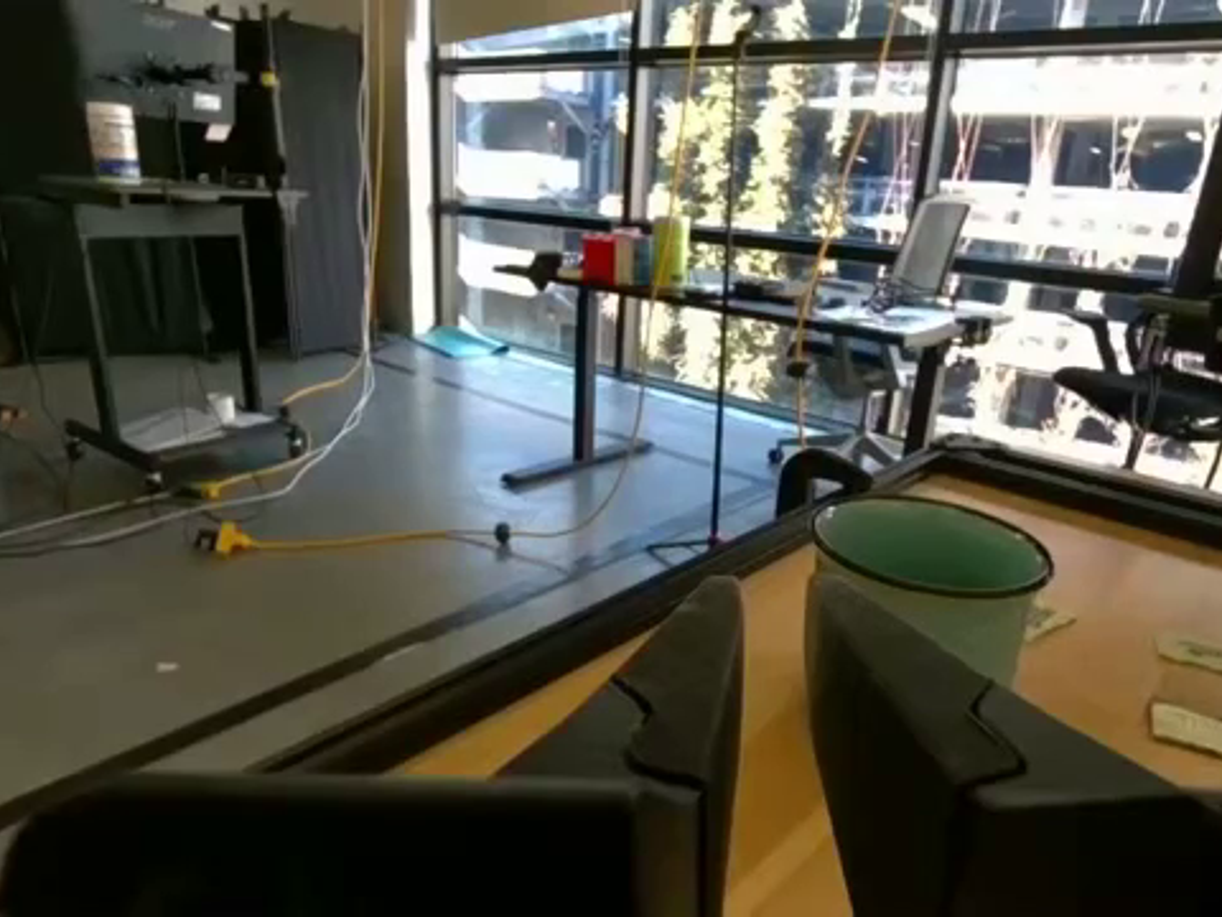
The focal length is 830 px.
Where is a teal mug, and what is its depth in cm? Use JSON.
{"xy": [910, 548], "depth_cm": 42.4}
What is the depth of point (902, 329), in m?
2.071
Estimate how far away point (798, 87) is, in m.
3.399
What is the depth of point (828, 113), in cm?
333.7
